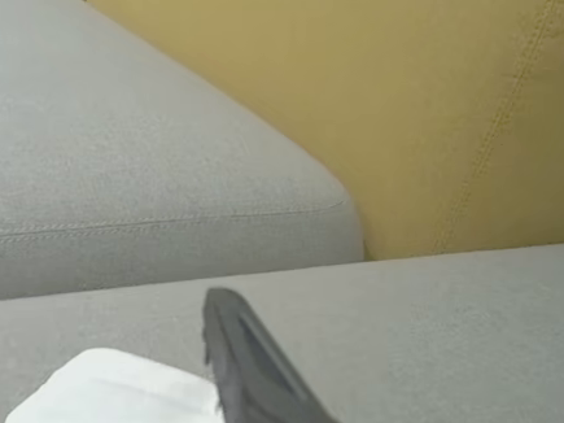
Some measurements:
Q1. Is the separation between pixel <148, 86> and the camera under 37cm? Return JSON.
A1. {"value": false}

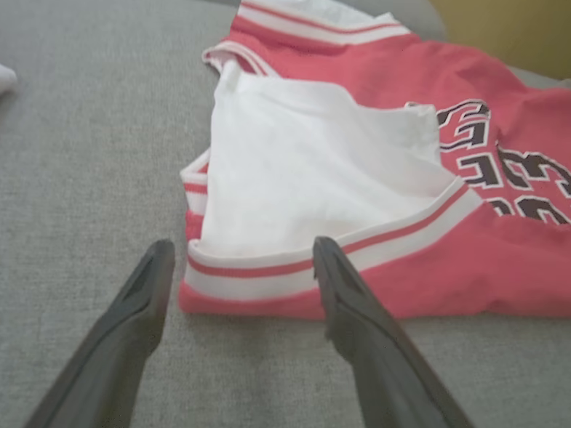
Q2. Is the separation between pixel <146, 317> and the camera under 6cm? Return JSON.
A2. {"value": false}

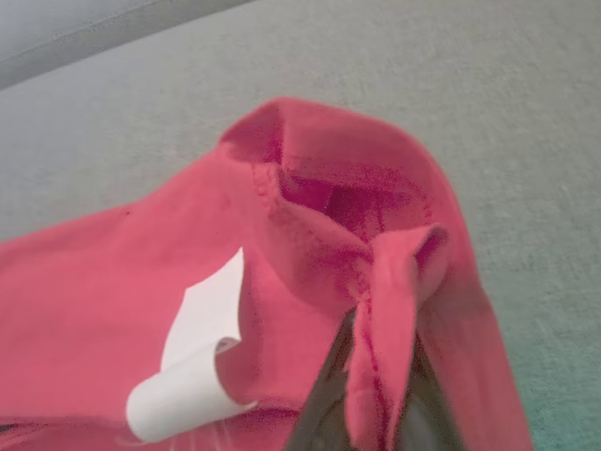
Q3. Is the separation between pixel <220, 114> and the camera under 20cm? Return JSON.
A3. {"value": false}

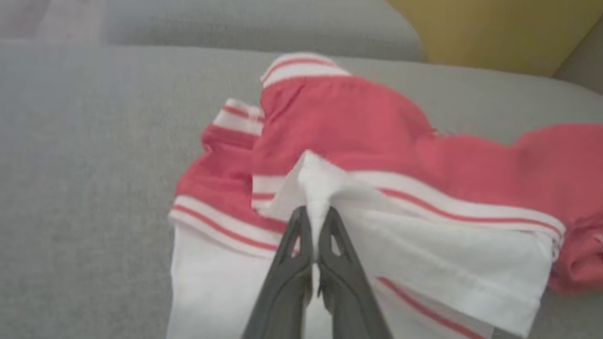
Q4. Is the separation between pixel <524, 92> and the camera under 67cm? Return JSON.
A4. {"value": true}

